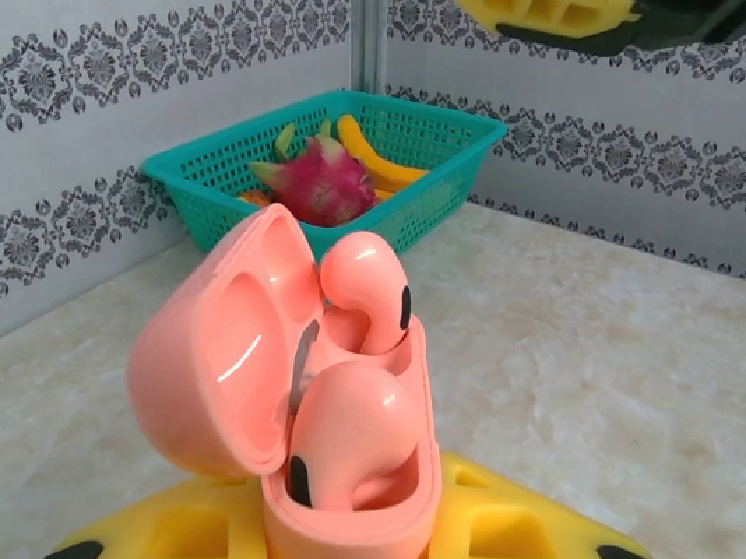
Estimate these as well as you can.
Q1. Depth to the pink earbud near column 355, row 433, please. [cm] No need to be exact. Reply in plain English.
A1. Measured from the camera, the pink earbud near column 355, row 433 is 6 cm away.

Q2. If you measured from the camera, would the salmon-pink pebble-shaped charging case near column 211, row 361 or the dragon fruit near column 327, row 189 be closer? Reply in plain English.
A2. In the comparison between the salmon-pink pebble-shaped charging case near column 211, row 361 and the dragon fruit near column 327, row 189, the closer to the camera is the salmon-pink pebble-shaped charging case.

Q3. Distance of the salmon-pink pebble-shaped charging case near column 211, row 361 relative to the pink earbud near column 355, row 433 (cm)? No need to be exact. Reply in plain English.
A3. The straight-line distance between the pink earbud near column 355, row 433 and the salmon-pink pebble-shaped charging case near column 211, row 361 is 2 cm.

